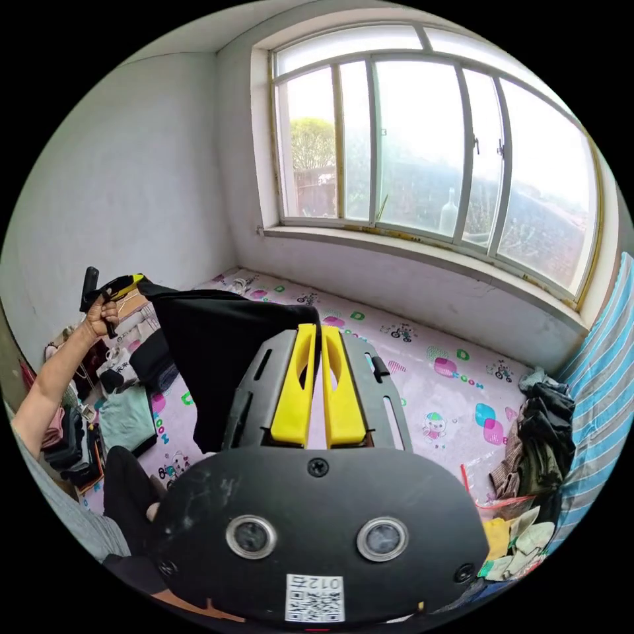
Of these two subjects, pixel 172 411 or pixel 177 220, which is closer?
pixel 172 411

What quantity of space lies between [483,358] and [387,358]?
0.852 metres

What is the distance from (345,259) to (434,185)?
3.303 ft

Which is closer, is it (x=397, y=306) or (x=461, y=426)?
(x=461, y=426)

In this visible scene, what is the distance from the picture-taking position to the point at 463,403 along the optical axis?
2.909ft

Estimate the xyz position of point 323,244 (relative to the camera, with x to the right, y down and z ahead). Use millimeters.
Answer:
(55, -744, 1602)

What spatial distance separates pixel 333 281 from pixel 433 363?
1158 mm

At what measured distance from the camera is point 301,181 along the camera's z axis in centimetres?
165.4

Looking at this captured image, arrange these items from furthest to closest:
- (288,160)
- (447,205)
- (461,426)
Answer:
(288,160)
(447,205)
(461,426)

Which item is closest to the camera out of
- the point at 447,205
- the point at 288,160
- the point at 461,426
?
the point at 461,426

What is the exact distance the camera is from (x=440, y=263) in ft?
3.626

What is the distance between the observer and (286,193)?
1.820m

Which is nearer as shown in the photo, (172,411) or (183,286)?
(172,411)

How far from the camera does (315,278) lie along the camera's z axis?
1.908 meters

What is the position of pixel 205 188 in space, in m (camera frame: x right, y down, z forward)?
(-1.434, -1.745, 1.725)

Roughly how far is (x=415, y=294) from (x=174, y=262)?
105.47 inches

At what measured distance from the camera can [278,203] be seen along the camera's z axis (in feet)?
6.254

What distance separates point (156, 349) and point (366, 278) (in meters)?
1.738

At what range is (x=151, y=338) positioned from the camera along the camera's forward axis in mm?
995

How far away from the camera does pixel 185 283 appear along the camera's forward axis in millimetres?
2049

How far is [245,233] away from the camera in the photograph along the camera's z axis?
2158 millimetres

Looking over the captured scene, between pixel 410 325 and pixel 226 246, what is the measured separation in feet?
8.450

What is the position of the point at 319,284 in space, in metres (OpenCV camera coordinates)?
(0.022, -0.425, 1.918)
